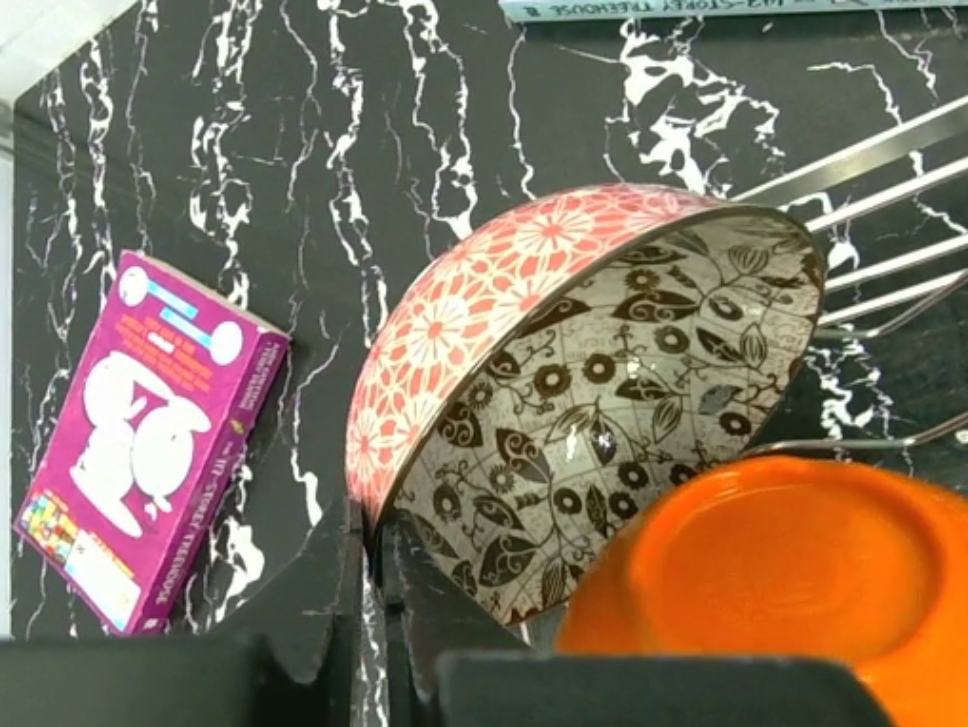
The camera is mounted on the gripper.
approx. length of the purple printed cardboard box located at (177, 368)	0.197 m
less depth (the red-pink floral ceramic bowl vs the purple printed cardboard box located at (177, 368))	the red-pink floral ceramic bowl
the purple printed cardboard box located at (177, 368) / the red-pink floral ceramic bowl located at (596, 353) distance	0.277 m
